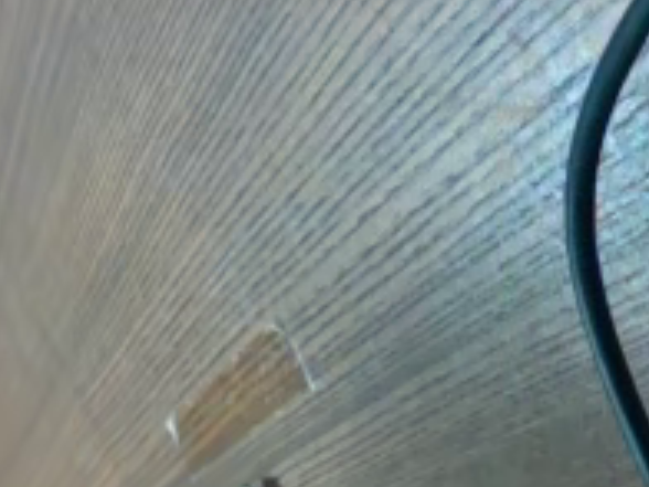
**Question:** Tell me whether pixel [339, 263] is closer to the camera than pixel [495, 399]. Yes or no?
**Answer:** no

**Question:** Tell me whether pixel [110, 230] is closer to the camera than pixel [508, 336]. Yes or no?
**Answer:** no

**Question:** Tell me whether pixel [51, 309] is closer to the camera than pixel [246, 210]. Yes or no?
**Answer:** no

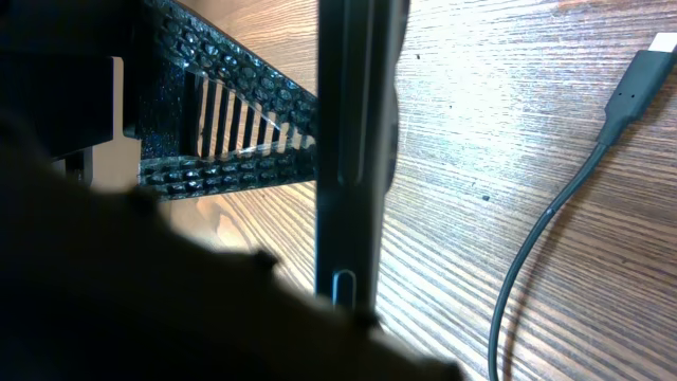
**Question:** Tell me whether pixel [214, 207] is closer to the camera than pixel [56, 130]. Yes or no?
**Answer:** no

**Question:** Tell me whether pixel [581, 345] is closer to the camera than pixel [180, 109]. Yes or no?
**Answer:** no

